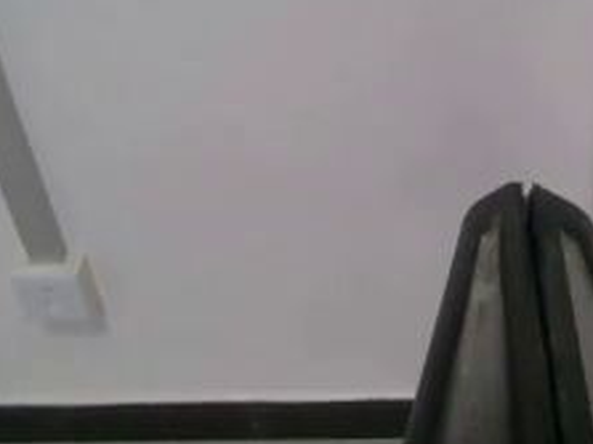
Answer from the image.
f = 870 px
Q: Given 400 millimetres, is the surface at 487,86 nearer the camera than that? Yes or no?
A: No
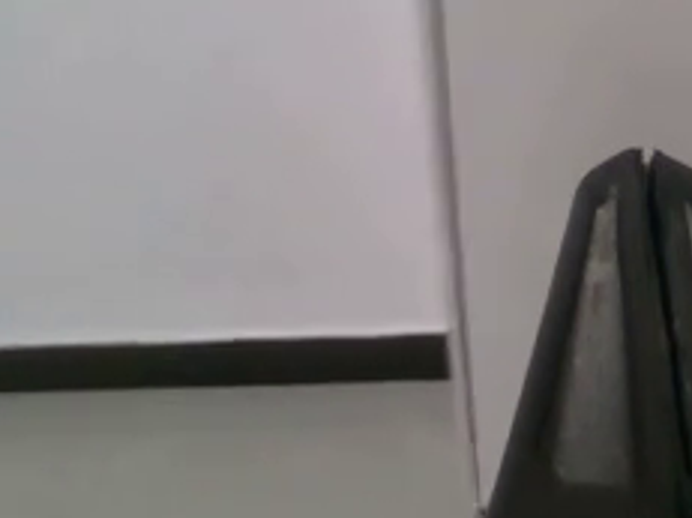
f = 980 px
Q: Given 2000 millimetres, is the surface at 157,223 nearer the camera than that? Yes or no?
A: Yes
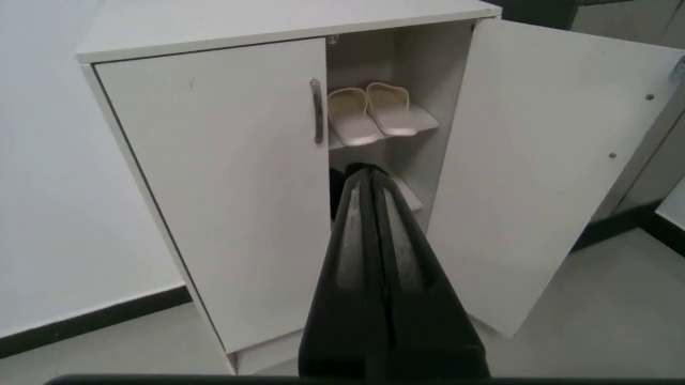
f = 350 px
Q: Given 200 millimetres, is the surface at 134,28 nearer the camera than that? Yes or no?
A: No
